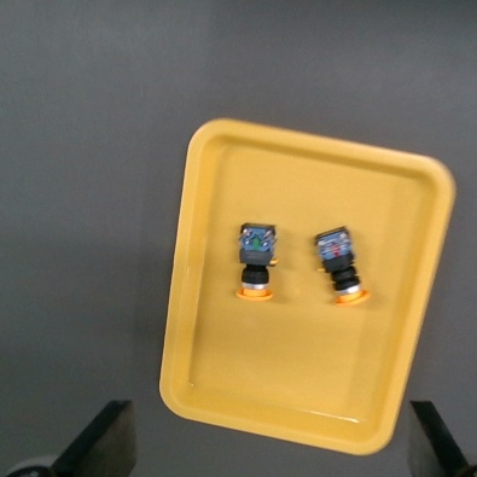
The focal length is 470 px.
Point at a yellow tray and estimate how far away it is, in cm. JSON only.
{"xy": [296, 366], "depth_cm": 54.0}
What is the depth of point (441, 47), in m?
0.455
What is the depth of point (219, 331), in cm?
53.7
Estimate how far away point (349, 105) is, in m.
0.474
